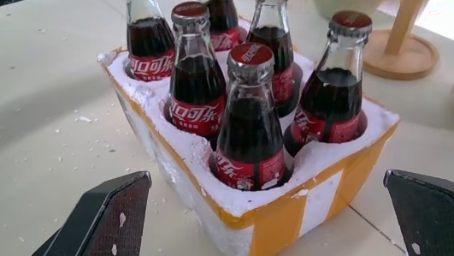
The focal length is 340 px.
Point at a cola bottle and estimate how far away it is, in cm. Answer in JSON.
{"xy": [327, 113], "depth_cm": 25.0}
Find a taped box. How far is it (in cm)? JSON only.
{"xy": [251, 225], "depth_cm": 23.2}
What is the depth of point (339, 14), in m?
0.231
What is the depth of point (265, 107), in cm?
21.3
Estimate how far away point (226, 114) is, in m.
0.223
